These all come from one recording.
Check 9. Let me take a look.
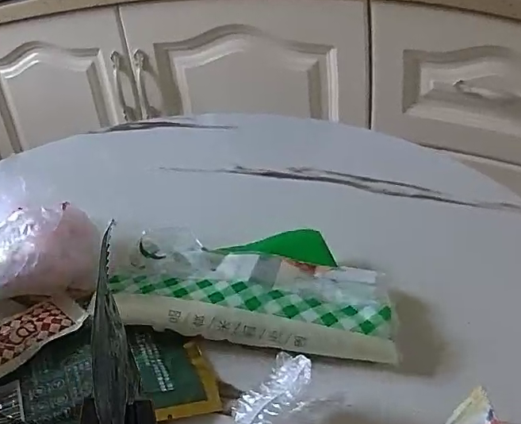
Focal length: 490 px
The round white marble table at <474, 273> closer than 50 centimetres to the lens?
yes
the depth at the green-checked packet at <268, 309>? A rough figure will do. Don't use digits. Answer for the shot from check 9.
twenty centimetres
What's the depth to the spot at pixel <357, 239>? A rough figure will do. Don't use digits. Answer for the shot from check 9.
twenty-eight centimetres
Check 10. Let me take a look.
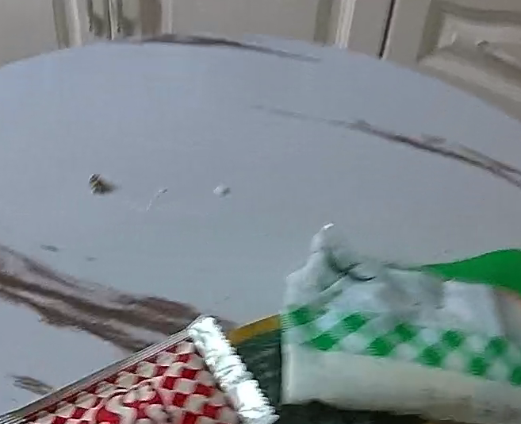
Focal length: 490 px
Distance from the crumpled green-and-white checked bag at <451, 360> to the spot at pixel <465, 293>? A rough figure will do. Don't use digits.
three centimetres
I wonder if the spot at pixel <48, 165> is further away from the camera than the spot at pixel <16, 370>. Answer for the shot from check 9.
yes
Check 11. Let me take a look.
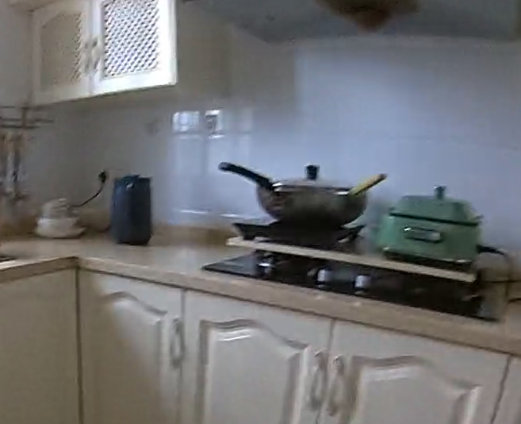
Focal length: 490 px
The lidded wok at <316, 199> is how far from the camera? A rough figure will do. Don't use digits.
one hundred twenty-five centimetres
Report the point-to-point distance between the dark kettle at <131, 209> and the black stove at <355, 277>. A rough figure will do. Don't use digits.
eighty centimetres
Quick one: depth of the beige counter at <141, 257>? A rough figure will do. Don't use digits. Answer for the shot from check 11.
one hundred thirty-nine centimetres
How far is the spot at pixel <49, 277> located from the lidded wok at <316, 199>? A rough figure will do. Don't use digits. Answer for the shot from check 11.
seventy-seven centimetres
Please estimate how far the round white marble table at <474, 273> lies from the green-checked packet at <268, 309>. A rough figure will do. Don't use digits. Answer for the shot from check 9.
thirteen centimetres
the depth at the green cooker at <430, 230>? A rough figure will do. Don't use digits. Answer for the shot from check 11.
one hundred four centimetres
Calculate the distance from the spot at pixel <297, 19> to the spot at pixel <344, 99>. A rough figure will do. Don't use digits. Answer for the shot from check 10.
forty-four centimetres
